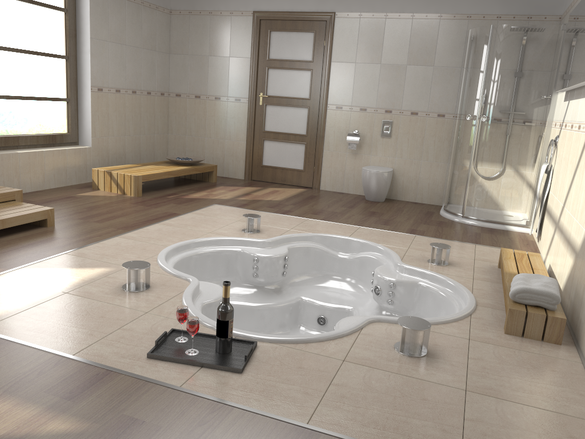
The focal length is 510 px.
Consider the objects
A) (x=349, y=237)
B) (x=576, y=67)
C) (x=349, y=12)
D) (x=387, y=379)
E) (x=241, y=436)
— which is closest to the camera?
(x=241, y=436)

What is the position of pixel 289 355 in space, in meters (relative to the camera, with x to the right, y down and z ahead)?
(-0.01, 0.58, 2.17)

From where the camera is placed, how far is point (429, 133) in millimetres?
5892

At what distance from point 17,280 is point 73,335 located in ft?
2.65

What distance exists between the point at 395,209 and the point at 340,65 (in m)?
1.91

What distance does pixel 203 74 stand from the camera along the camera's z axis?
6752mm

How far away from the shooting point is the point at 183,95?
22.7 feet

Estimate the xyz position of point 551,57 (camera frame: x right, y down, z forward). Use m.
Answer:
(2.33, -1.46, 4.57)

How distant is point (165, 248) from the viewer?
136 inches

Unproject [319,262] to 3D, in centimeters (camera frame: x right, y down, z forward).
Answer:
(22, 35, 416)

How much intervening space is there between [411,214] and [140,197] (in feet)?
9.22

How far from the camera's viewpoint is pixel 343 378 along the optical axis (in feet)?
6.63

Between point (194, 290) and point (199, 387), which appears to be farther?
point (194, 290)

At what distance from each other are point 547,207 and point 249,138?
148 inches

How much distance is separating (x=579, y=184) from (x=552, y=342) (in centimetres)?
111

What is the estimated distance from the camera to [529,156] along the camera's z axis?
478 cm

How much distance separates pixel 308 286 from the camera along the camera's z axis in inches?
161

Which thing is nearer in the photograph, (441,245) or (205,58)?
(441,245)

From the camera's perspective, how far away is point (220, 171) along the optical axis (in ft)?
22.7

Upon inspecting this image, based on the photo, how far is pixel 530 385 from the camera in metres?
2.08

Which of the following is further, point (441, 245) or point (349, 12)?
point (349, 12)

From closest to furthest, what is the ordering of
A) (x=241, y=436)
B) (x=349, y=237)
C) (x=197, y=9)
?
(x=241, y=436), (x=349, y=237), (x=197, y=9)

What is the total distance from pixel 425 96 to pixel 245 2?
8.37 feet
